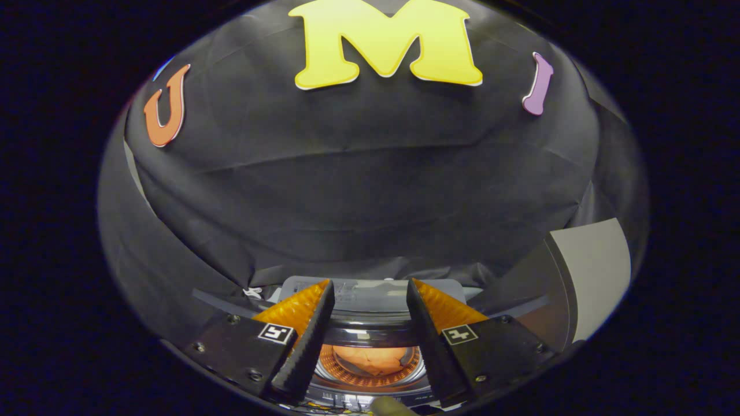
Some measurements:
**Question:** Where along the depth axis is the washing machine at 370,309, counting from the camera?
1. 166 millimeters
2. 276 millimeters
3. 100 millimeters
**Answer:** 2

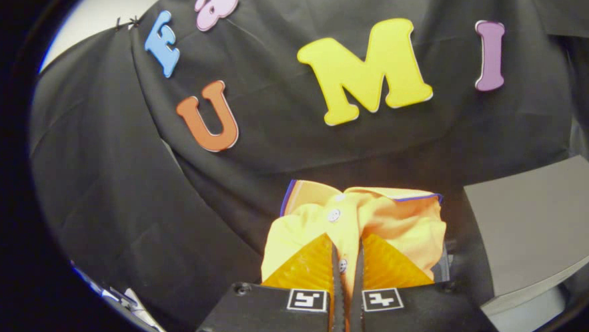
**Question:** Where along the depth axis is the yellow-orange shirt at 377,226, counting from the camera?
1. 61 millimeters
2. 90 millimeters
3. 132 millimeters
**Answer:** 3

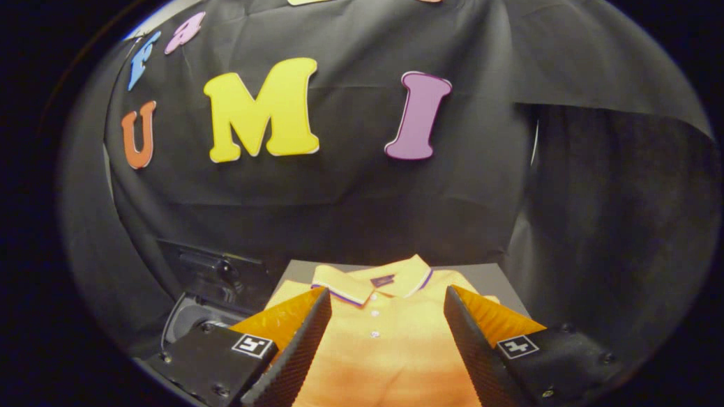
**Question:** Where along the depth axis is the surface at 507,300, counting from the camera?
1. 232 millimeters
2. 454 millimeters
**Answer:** 1

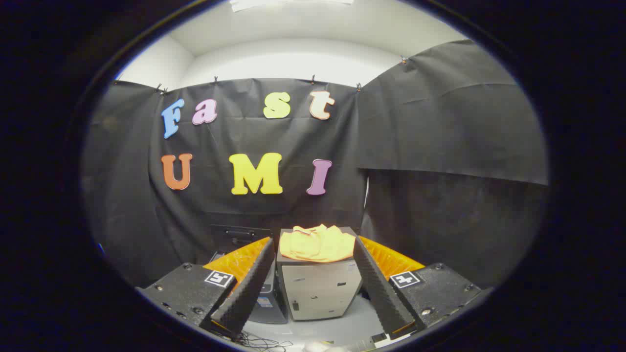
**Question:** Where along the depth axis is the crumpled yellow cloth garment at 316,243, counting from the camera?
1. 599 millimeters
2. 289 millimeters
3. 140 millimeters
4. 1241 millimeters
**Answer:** 1

